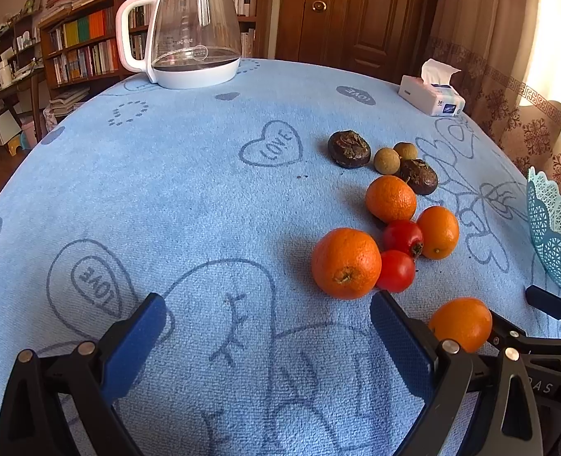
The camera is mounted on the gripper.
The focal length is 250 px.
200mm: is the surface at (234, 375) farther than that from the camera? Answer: No
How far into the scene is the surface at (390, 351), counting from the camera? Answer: About 88mm
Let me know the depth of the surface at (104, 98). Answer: About 265mm
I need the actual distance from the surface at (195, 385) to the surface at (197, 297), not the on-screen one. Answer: About 49mm
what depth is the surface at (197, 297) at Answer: About 129mm
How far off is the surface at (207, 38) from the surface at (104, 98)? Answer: About 175mm
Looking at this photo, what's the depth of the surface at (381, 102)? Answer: About 358mm
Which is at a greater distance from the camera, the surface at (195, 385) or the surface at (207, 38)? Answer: The surface at (207, 38)
